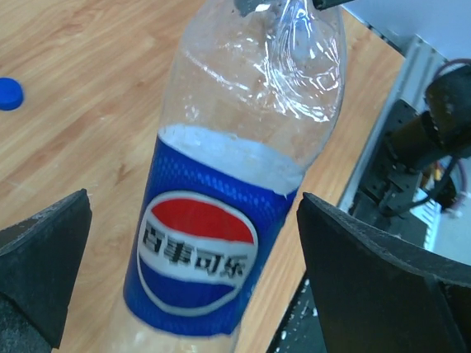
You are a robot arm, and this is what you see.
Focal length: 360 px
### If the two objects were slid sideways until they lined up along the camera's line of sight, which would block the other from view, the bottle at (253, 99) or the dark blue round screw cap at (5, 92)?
the bottle

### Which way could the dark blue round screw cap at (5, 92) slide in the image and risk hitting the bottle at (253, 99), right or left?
right

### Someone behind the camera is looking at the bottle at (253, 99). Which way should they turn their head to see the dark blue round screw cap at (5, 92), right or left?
left

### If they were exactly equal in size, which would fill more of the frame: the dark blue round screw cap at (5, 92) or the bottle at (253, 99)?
the bottle

